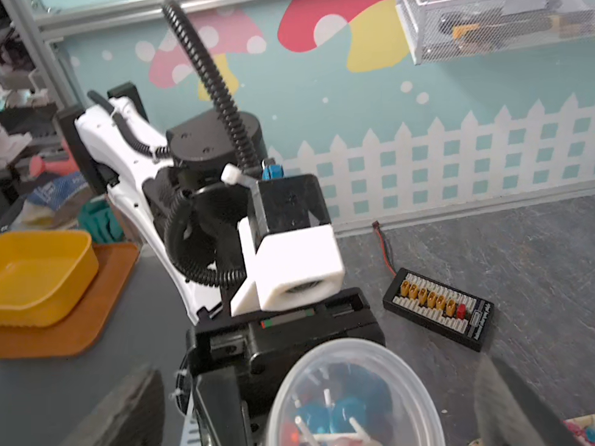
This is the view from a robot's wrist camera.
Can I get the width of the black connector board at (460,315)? About 6.6 cm
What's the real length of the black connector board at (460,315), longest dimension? About 14.1 cm
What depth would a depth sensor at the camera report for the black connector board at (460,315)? About 57.1 cm
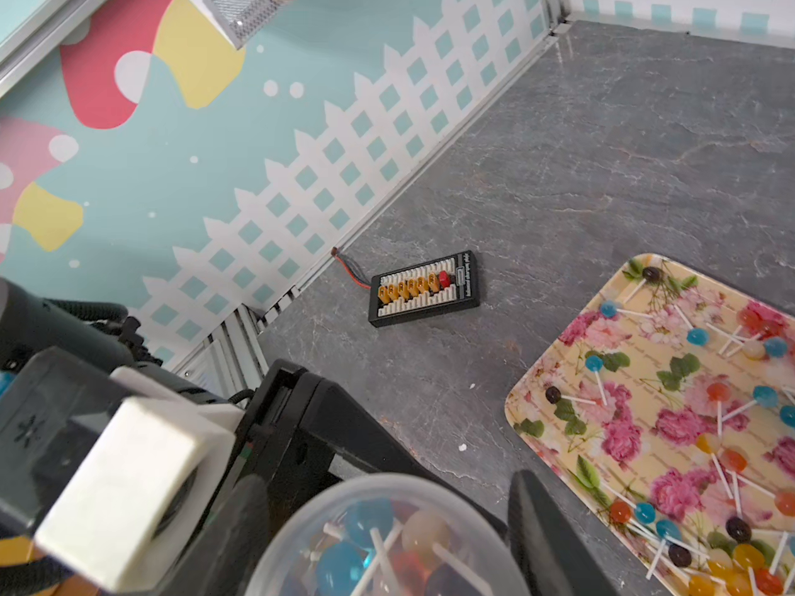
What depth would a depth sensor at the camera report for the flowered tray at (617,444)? About 36.0 cm
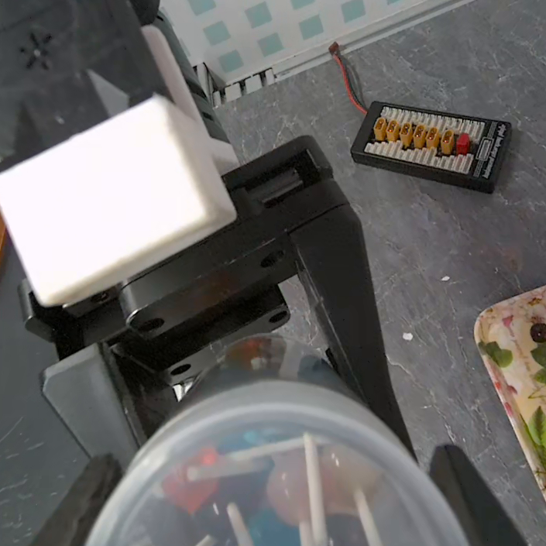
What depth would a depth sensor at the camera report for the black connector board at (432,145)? About 51.6 cm
